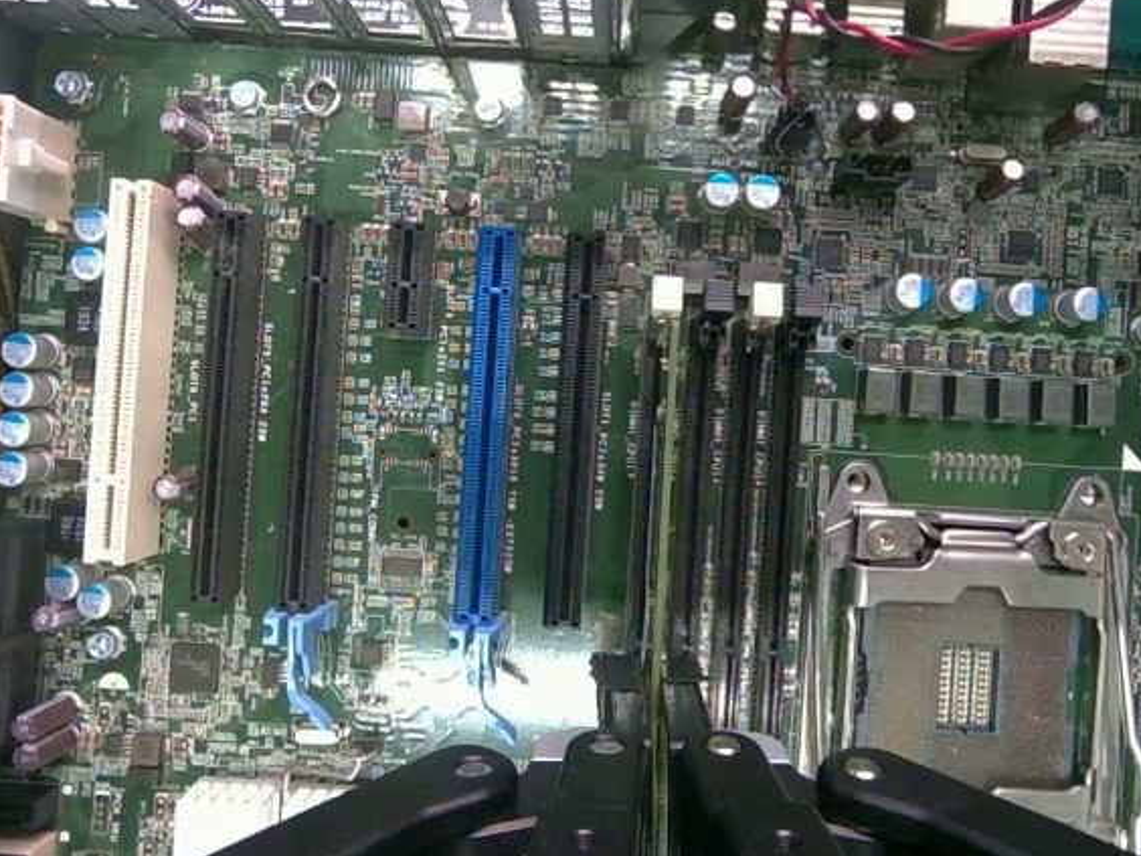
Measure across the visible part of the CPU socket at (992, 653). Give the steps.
True size ≈ 7.5 cm
Edge pixels: (805, 642), (1130, 662)
Size in the image = √((1130 - 805)² + (662 - 642)²) = 326 px
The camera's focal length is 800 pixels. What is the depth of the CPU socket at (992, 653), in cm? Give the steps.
Distance = focal length · true size / size in the image = 800 · 7.5 / 326 = 18.4 cm
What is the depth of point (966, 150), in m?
0.187
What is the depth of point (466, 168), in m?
0.190
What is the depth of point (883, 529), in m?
0.184
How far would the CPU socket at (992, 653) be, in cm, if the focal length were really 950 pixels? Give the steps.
Distance = focal length · true size / size in the image = 950 · 7.5 / 326 = 21.9 cm
